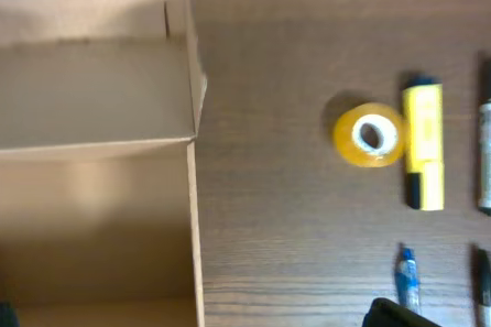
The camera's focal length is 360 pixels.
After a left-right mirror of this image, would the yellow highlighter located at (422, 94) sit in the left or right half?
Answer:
left
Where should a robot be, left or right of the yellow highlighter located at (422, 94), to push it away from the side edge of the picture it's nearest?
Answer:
right
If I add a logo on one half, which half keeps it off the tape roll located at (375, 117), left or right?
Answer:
left
